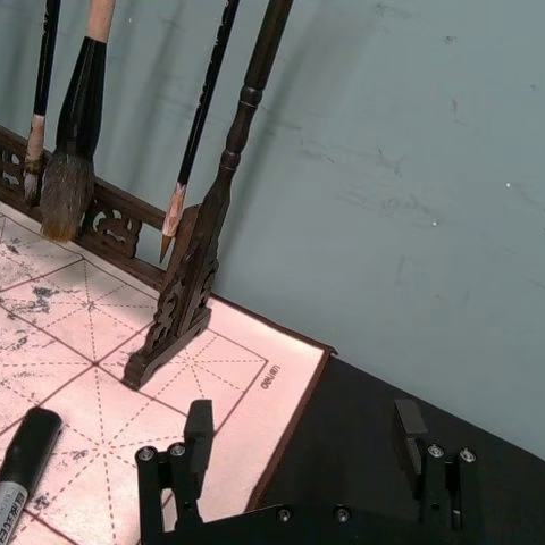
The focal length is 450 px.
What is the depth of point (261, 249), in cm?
43.1
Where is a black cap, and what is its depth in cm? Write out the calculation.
Position in the image: (28, 451)
Opposite edges: (11, 442), (48, 458)
Span in pixels = √((48 − 11)² + (458 − 442)²) = 40 px
Real span ≈ 2.1 cm
Depth = focal length × real span / span in pixels = 450 × 2.1 / 40 = 23.6 cm
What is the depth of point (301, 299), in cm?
43.5
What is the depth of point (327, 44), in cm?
35.7
